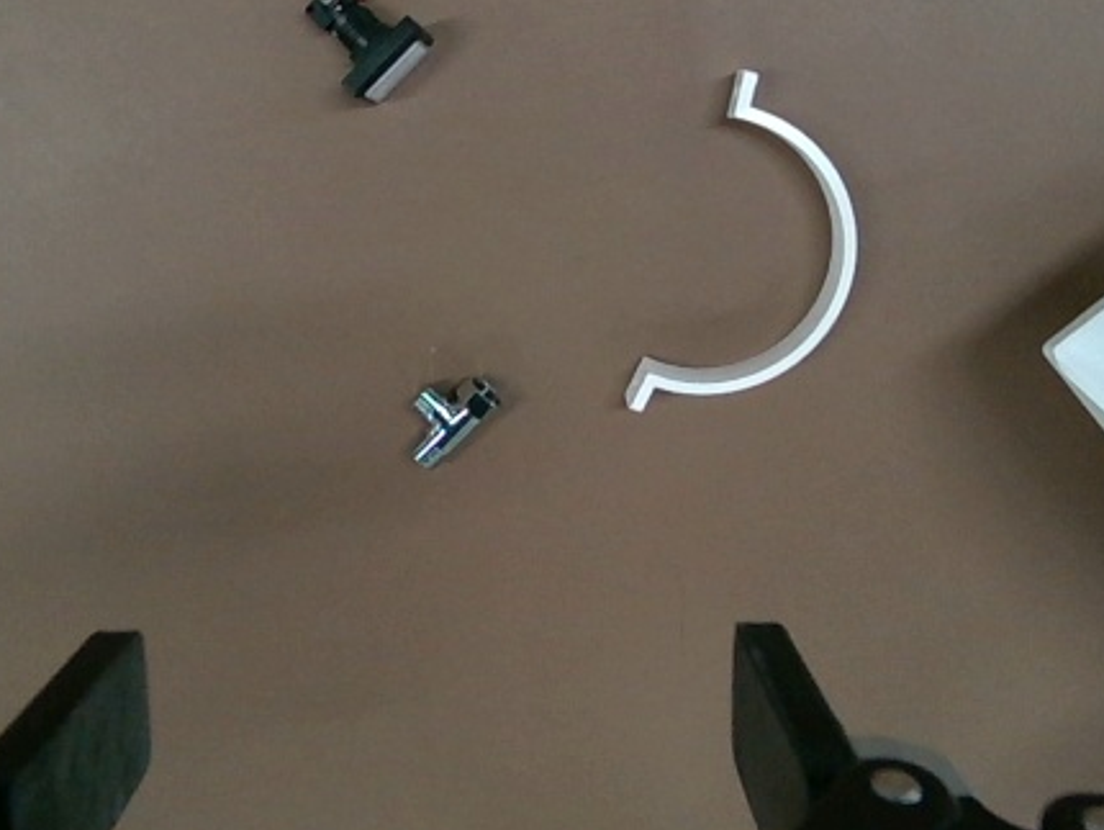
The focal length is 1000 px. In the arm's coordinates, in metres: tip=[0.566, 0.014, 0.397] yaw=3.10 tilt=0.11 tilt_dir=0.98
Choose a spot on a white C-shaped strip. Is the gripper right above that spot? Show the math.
White C-shaped strip: pixel (753, 371)
Where the gripper would land: (531, 254)
Offset right in the picture ≈ 0.123 m
Offset up in the picture ≈ -0.065 m
Picture right, in the arm's axes = (cos(yaw), sin(yaw)) = (cos(3.10), sin(3.10)) = (-0.999, 0.042)
Picture up, in the arm's axes = (-sin(yaw), cos(yaw)) = (-0.042, -0.999)
Move = offset right · picture right + offset up · picture up = 0.123 · (-0.999, 0.042) + (-0.065) · (-0.042, -0.999) = (-0.120, 0.070) m
Target = tip + move = (0.566, 0.014) + (-0.120, 0.070) = (0.446, 0.084) m
Length of the move = √((-0.120)² + 0.070²) = 0.139 m
Lined up (within 0.02 m)? 0.139 ≥ 0.02, so no
